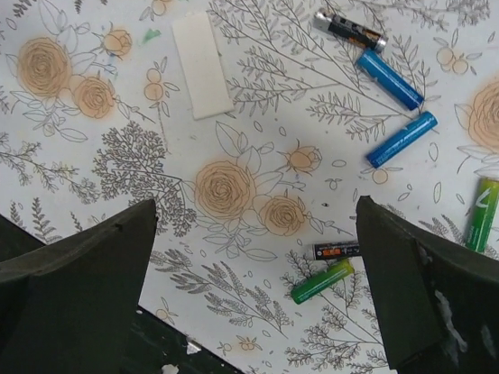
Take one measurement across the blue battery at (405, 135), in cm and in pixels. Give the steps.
Physical size ≈ 4.3 cm
Edges: (370, 163), (433, 115)
Apparent size = √((433 - 370)² + (163 - 115)²) = 79 px
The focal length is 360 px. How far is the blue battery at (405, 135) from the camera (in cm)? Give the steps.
Distance = focal length · physical size / apparent size = 360 · 4.3 / 79 = 19.6 cm
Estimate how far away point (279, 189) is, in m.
0.225
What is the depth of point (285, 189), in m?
0.224
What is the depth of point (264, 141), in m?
0.221
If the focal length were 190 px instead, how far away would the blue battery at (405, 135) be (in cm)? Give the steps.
Distance = focal length · physical size / apparent size = 190 · 4.3 / 79 = 10.3 cm
